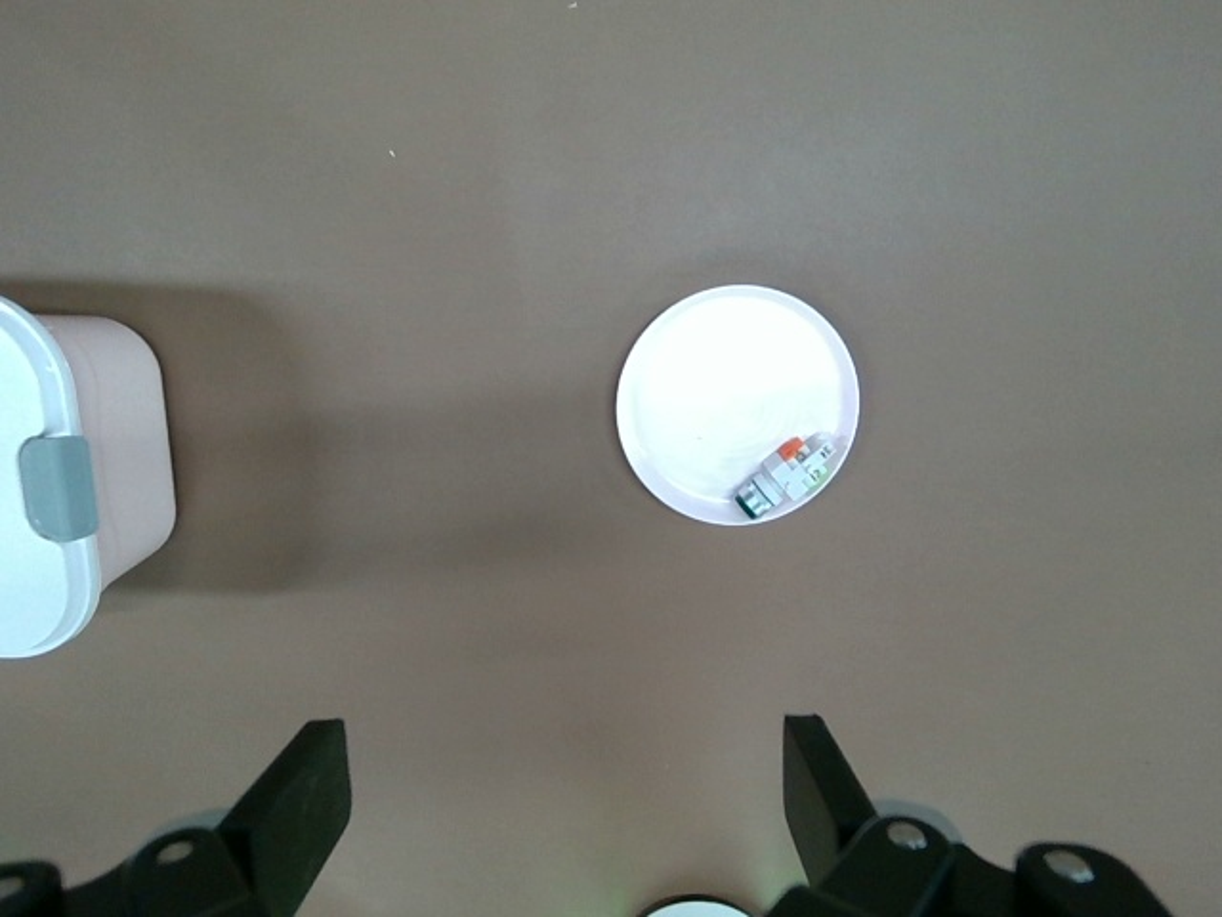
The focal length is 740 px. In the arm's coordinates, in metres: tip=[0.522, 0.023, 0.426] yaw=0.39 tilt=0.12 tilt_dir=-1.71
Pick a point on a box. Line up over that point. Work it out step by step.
Box: at (60, 478)
Where the gripper would land: (627, 422)
Gap right in the image ≈ -0.340 m
Gap up in the image ≈ -0.006 m
Image right, in the arm's axes = (cos(yaw), sin(yaw)) = (cos(0.39), sin(0.39)) = (0.925, 0.380)
Image up, in the arm's axes = (-sin(yaw), cos(yaw)) = (-0.380, 0.925)
Move = gap right × image right + gap up × image up = -0.340 × (0.925, 0.380) + (-0.006) × (-0.380, 0.925) = (-0.312, -0.135) m
Target = tip + move = (0.522, 0.023) + (-0.312, -0.135) = (0.210, -0.112) m
Distance to move = √((-0.312)² + (-0.135)²) = 0.340 m
Lined up before the move (within 0.02 m)? 0.340 ≥ 0.02, so no
